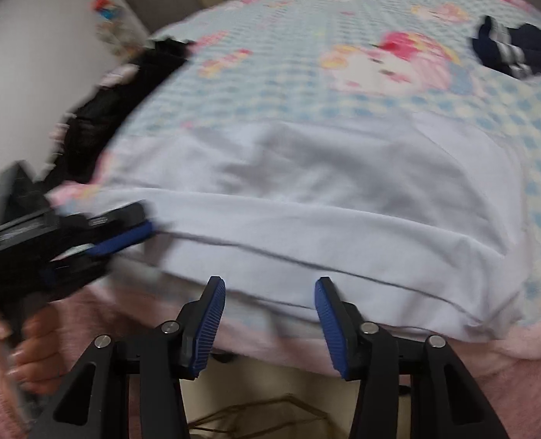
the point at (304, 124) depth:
13.5 centimeters
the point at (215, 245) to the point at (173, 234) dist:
3.8 centimeters
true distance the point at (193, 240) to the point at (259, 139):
8.2 centimeters
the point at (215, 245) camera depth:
15.2 centimeters
